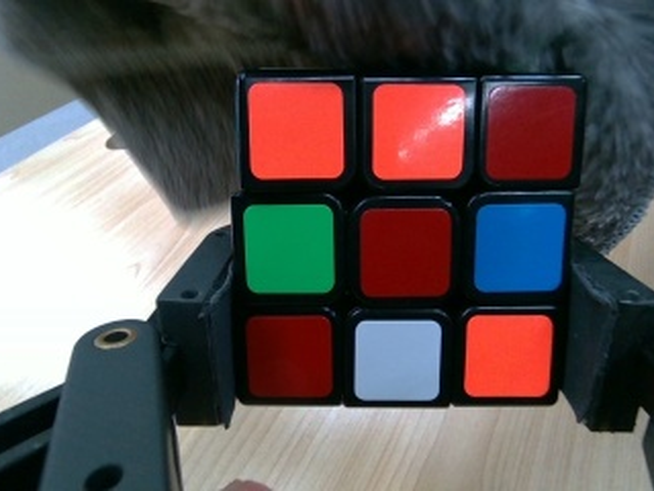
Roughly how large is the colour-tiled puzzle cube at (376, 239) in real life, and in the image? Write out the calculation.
Actual span ≈ 6.2 cm
Endpoints: (233, 237), (568, 242)
Apparent span = sqrt((568 - 233)^2 + (242 - 237)^2) = 335 px
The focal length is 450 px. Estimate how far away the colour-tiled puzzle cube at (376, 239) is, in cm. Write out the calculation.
Depth = focal length * actual span / apparent span = 450 * 6.2 / 335 = 8.3 cm
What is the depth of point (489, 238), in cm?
8.1
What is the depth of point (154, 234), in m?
0.312
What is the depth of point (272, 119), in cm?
7.7
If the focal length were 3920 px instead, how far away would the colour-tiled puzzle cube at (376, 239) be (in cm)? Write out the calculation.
Depth = focal length * actual span / apparent span = 3920 * 6.2 / 335 = 72.5 cm
